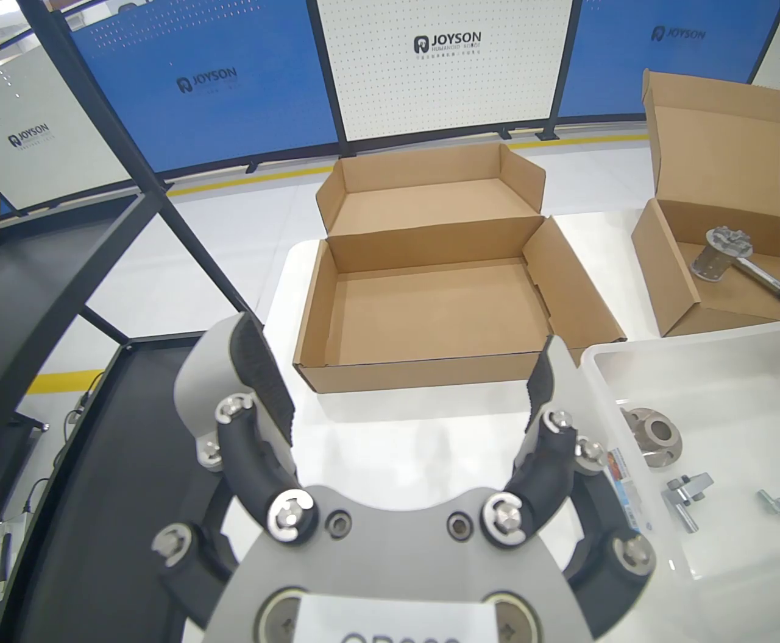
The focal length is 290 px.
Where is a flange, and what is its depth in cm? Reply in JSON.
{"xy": [655, 433], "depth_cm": 26.7}
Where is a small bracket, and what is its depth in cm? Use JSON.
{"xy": [685, 494], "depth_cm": 23.2}
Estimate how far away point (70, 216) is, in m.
0.402
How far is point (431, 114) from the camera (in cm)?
180.5
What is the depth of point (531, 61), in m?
1.605
